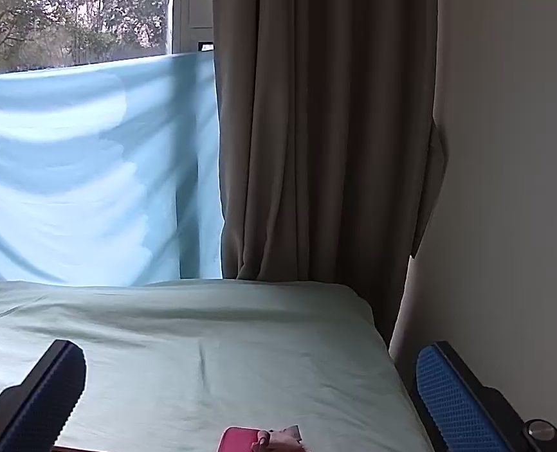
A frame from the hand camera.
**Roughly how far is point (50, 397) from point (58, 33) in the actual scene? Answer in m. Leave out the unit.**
1.240

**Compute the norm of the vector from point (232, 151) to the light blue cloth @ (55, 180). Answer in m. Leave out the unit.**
0.575

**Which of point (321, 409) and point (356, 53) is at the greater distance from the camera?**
point (356, 53)

